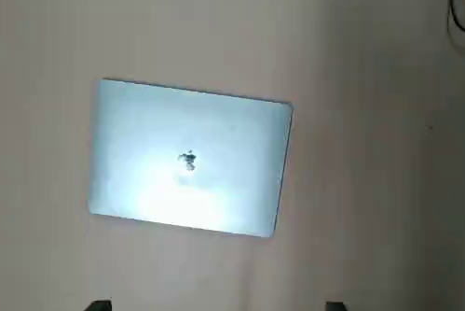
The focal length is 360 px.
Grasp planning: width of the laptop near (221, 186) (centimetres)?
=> Around 22 centimetres
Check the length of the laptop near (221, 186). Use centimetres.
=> Around 31 centimetres
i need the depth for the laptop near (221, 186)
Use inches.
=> Around 23 inches
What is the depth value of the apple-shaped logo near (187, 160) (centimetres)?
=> Around 58 centimetres
